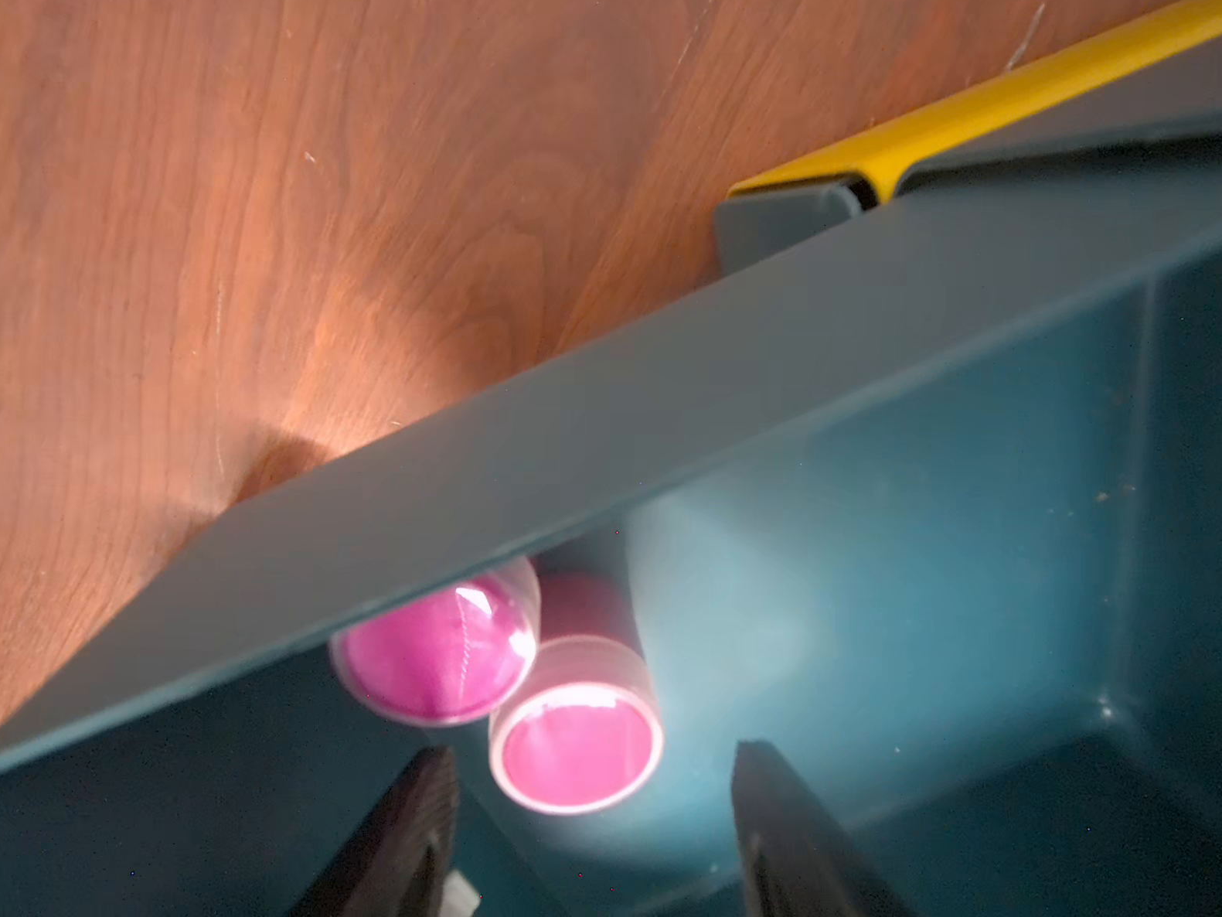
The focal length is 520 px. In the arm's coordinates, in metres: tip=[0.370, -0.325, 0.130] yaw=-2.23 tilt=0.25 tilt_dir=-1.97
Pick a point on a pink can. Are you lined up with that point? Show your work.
Pink can: at (576, 744)
Where the gripper would land: (595, 744)
Offset right in the picture ≈ -0.004 m
Offset up in the picture ≈ 0.000 m
Picture right, in the arm's axes = (cos(yaw), sin(yaw)) = (cos(-2.23), sin(-2.23)) = (-0.612, -0.790)
Picture up, in the arm's axes = (-sin(yaw), cos(yaw)) = (0.790, -0.612)
Move = offset right × picture right + offset up × picture up = -0.004 × (-0.612, -0.790) + 0.000 × (0.790, -0.612) = (0.002, 0.003) m
Goal = tip + move = (0.370, -0.325) + (0.002, 0.003) = (0.372, -0.322) m
Length of the move = √(0.002² + 0.003²) = 0.004 m
Lined up (within 0.02 m)? 0.004 < 0.02, so yes
